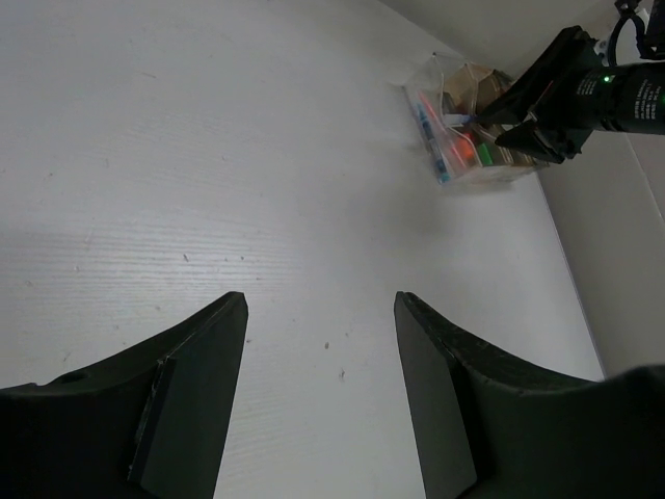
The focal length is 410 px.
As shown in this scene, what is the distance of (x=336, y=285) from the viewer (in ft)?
1.168

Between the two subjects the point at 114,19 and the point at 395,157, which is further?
the point at 395,157

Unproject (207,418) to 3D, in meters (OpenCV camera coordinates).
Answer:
(-0.032, 0.041, 0.103)

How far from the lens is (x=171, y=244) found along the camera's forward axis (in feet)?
0.900

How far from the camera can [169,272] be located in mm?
267

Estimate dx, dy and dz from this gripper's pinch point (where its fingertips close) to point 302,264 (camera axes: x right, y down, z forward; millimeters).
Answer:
(-21, -9, 191)

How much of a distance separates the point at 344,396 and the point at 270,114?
0.839ft

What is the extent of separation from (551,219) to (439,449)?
751mm

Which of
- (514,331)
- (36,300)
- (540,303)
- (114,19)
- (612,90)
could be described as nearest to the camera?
(36,300)

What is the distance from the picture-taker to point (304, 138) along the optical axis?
1.285 ft

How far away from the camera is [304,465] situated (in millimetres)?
283

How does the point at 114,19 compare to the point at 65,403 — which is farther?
the point at 114,19

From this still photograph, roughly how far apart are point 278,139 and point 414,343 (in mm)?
298

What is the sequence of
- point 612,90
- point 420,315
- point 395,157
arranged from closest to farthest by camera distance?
point 420,315
point 612,90
point 395,157

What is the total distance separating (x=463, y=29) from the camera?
0.710 m

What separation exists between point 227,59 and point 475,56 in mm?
592

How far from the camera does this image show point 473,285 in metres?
0.498

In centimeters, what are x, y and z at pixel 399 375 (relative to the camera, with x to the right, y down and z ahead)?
(5.8, 10.9, 36.9)

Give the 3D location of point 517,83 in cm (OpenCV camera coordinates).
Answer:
(18.9, -17.8, 41.8)

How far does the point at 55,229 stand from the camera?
9.19 inches

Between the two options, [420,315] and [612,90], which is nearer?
[420,315]

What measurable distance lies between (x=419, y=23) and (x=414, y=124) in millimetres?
250

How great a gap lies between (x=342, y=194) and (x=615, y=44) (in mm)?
294

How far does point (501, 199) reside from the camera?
2.066 ft

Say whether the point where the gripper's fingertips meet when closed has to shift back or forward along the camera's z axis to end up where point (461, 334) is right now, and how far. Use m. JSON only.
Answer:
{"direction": "back", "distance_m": 0.051}

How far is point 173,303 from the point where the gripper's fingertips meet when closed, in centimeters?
15.1

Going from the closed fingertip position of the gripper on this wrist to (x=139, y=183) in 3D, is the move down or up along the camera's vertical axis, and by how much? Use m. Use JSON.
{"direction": "up", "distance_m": 0.065}
